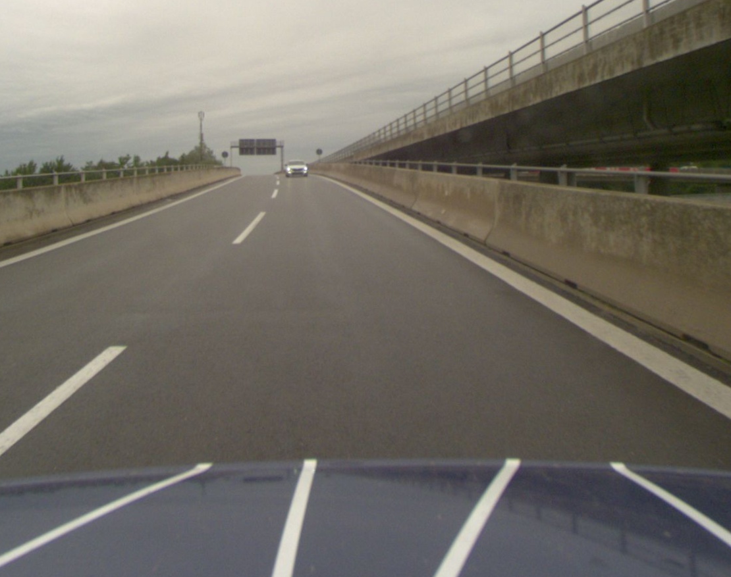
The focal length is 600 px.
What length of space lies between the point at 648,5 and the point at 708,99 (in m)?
4.60

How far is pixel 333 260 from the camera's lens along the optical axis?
9.65 m

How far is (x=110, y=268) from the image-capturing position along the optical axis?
9.31 meters

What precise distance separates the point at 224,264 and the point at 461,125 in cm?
1502

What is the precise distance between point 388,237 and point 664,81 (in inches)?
256

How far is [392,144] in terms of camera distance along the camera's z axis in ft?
119

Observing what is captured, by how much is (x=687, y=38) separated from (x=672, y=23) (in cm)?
82

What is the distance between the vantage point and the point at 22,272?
927 cm

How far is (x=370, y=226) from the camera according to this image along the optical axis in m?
13.7

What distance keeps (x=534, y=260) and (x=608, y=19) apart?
284 inches

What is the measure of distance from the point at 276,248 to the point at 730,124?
350 inches

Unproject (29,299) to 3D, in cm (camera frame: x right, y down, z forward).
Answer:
(-427, 14, 741)

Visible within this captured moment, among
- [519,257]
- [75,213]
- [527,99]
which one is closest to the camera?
[519,257]

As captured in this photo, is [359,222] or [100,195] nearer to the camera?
[359,222]

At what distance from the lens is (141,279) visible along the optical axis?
8.33m

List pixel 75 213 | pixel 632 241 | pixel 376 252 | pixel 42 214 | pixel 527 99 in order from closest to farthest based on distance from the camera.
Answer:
pixel 632 241
pixel 376 252
pixel 42 214
pixel 75 213
pixel 527 99

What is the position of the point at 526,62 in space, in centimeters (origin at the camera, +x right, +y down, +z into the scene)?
(438, -620, 1596)

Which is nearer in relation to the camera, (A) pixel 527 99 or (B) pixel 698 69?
(B) pixel 698 69

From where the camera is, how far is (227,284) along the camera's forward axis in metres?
8.04

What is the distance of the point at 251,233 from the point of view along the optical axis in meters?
13.0

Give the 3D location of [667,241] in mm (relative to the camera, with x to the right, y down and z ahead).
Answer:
(2386, -412, 5074)

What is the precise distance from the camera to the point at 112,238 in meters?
12.8

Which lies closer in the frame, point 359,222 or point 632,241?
point 632,241
